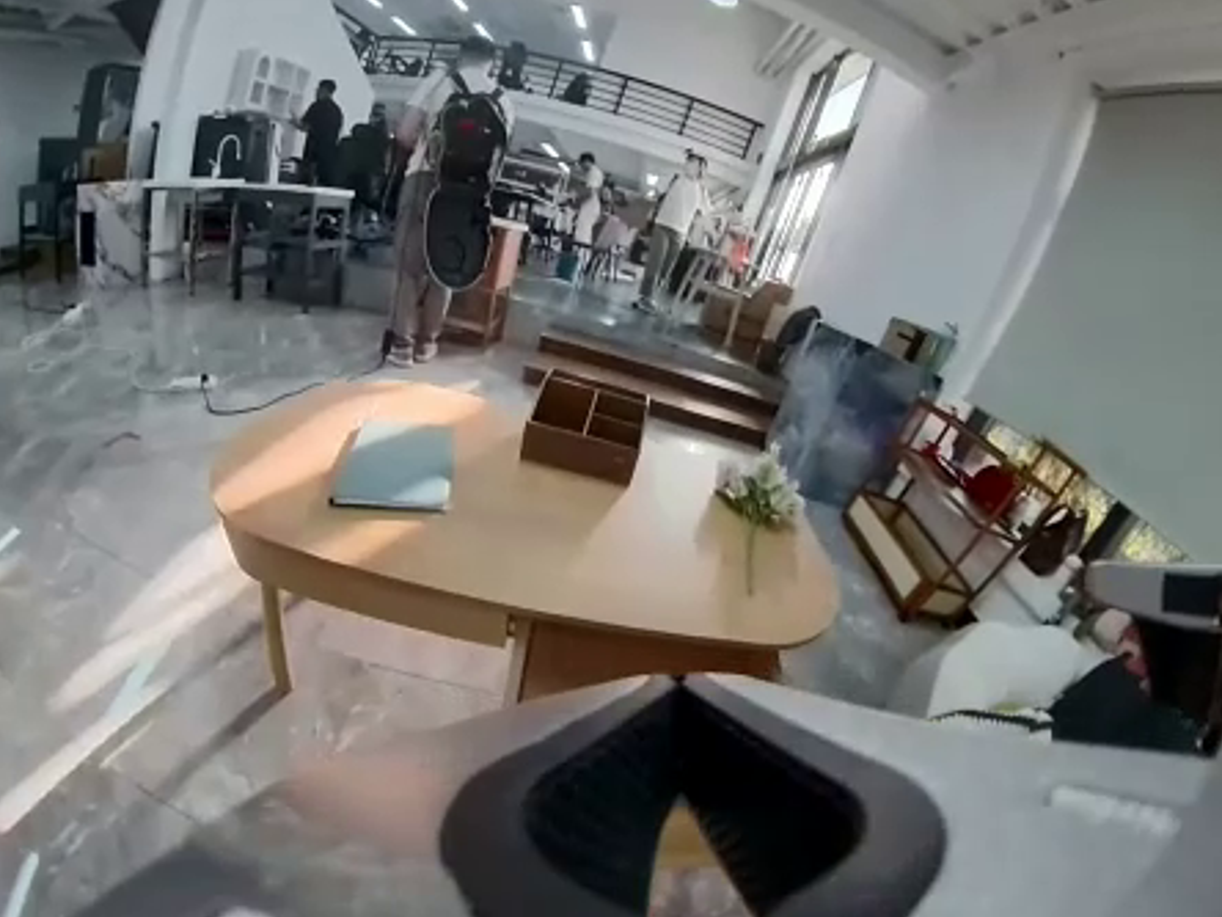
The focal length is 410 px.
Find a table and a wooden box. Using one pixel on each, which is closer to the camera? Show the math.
Table: at (516, 532), depth ≈ 50.6 cm
Wooden box: at (587, 428), depth ≈ 65.5 cm
Depths: 50.6 < 65.5
Closer to the camera: table
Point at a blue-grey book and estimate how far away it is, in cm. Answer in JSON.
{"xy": [394, 469], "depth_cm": 50.8}
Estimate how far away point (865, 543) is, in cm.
162.2
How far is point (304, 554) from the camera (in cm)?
36.0
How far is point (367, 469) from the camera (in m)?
0.489
